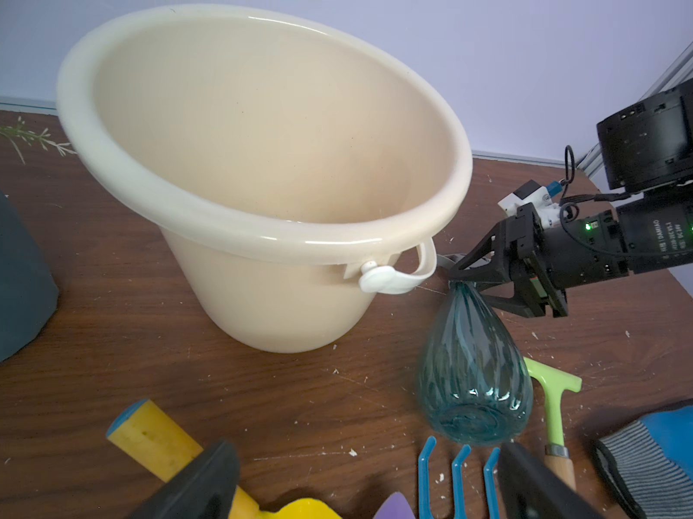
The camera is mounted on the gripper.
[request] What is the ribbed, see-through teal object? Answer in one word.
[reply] Vase
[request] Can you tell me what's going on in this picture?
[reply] A black robot gripper is at the neck of a teal glass vase on a dark wooden table, with a big cream bucket and some colorful garden tools around it.
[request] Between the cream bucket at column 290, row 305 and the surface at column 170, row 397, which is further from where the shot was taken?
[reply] surface at column 170, row 397
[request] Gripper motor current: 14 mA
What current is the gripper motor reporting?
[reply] The gripper motor is reporting a current of 14 mA.
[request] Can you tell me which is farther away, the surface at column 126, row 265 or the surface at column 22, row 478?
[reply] surface at column 126, row 265
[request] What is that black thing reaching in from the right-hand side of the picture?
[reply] It is a robotic arm with a gripper on its end.
